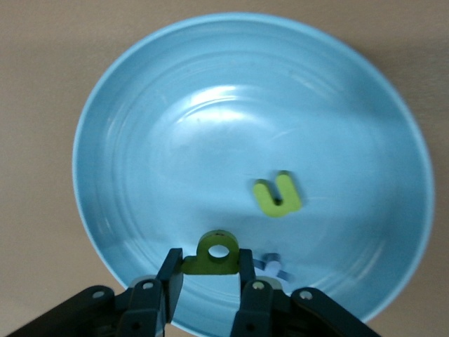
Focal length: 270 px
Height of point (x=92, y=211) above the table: 1 in.
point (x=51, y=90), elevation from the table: 0 in.
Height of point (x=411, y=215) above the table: 1 in.
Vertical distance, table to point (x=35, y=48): 0 in.
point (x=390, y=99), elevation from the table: 1 in.
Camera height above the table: 6 in.
